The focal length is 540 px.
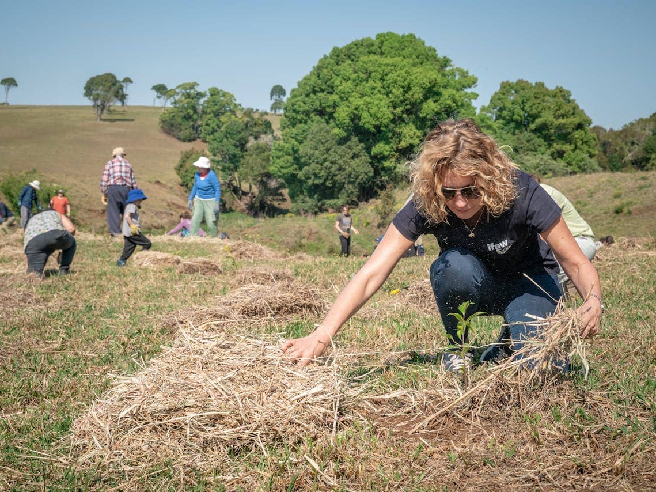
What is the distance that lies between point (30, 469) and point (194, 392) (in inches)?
32.8

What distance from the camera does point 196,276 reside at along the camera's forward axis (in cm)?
845

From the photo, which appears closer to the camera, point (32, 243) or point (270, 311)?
point (270, 311)

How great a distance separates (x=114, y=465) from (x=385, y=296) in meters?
4.64

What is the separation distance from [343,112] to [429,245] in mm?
26467

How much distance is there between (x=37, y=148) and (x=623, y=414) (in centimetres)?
6377

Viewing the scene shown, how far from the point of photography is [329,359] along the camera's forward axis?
332 cm

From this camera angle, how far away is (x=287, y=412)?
8.88 feet

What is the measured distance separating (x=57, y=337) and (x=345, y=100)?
4678 centimetres

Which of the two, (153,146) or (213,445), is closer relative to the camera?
(213,445)

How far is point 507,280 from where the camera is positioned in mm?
3596

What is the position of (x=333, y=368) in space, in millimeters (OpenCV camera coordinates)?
(32, 665, 2945)

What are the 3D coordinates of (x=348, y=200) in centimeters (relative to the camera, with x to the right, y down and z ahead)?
(178, -387, 4629)

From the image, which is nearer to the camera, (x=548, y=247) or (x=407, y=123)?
(x=548, y=247)

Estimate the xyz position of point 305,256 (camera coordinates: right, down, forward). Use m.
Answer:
(-0.52, 0.25, 12.56)

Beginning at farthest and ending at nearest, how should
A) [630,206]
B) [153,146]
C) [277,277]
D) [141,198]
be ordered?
[153,146]
[630,206]
[141,198]
[277,277]

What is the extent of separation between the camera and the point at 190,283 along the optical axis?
7.82 metres

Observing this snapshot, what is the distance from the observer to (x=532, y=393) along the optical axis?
114 inches

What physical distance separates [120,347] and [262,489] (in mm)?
2802

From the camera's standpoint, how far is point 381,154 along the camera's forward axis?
149 ft

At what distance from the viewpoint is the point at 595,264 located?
9393mm

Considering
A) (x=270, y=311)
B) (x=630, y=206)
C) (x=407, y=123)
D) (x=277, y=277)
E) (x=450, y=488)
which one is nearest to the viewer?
(x=450, y=488)

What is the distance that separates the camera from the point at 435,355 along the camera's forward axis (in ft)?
13.5
